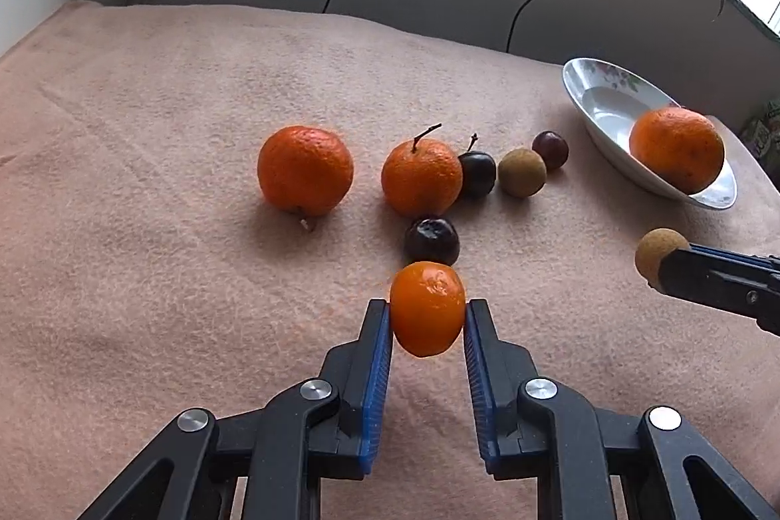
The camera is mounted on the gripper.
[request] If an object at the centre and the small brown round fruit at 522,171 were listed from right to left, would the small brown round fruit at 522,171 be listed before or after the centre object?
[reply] before
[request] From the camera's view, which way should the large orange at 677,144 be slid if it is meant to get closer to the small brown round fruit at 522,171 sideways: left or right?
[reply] left
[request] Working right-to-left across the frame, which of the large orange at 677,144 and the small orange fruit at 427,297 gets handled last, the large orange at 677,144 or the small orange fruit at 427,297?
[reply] the small orange fruit
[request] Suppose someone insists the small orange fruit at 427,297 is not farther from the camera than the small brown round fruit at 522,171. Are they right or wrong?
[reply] right
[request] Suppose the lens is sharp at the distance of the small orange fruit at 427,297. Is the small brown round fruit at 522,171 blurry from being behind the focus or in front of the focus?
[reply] behind the focus
